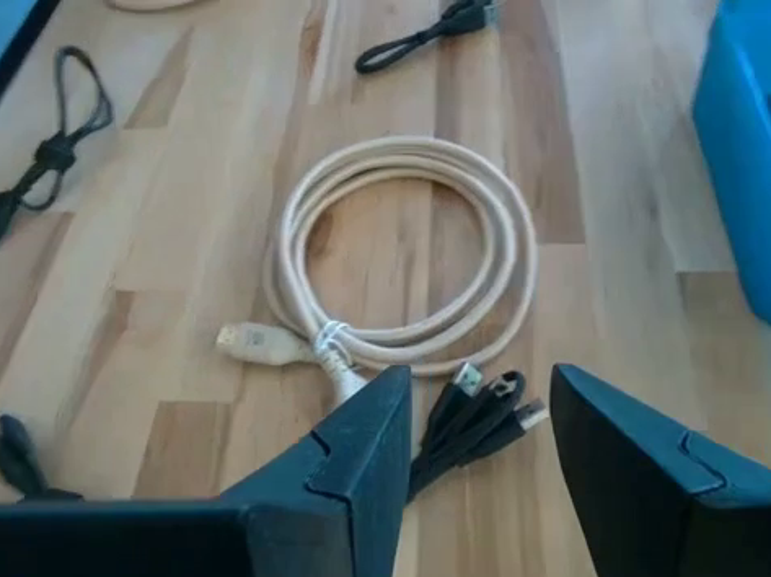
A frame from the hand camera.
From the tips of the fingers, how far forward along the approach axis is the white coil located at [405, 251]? Estimated 194 millimeters.
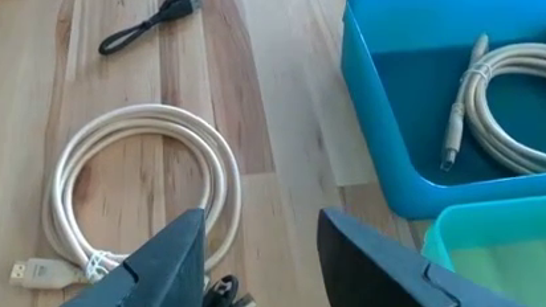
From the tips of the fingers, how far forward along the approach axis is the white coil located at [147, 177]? Estimated 215 millimeters.
